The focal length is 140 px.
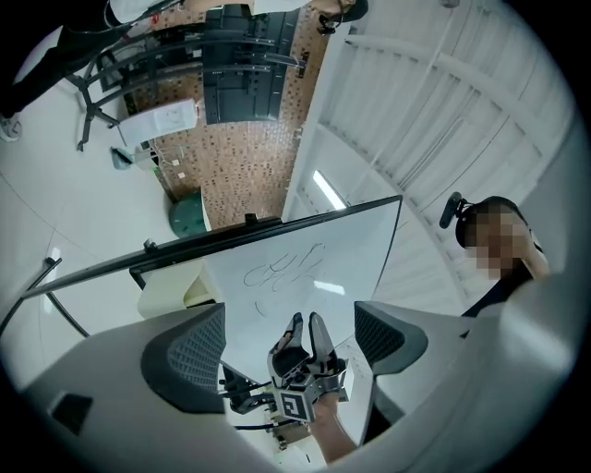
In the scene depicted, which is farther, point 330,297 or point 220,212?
point 220,212

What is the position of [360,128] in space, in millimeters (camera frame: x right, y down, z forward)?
(972, -1500, 1614)

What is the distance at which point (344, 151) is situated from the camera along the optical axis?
1863 millimetres

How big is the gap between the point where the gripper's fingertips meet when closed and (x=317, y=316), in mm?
157

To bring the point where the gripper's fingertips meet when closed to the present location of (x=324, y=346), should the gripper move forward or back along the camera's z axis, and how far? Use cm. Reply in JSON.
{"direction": "forward", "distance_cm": 8.4}

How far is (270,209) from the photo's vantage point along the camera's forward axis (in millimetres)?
3634

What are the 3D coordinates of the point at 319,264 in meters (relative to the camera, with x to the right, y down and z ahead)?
(0.080, 0.095, 0.402)

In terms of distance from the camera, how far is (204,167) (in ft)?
6.252

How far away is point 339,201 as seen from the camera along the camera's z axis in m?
1.919

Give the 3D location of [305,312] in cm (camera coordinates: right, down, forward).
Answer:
(4.5, 29.7, 47.3)

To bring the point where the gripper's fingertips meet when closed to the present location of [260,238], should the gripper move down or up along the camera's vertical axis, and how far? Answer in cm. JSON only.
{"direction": "up", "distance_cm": 4.1}

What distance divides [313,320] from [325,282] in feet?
0.800

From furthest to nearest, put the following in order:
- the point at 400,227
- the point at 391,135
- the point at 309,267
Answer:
the point at 400,227, the point at 391,135, the point at 309,267

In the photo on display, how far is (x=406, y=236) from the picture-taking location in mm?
1507

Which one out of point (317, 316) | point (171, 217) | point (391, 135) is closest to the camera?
point (317, 316)

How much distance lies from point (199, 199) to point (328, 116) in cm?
259.4

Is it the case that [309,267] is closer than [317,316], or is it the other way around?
[317,316]

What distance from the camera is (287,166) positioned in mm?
2697

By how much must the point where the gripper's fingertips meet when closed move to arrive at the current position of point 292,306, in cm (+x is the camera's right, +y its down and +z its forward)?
(-1.1, 18.6, 31.1)

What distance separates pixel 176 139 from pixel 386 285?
3805 mm

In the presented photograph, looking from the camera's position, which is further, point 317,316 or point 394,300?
point 394,300

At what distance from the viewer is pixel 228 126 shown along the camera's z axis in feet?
5.157

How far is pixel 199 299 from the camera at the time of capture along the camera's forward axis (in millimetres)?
192

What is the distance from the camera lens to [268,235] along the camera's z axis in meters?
0.286

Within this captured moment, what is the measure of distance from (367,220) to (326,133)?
2.272 m

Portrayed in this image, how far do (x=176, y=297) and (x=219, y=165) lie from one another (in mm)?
2457

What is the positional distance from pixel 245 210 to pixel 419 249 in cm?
337.4
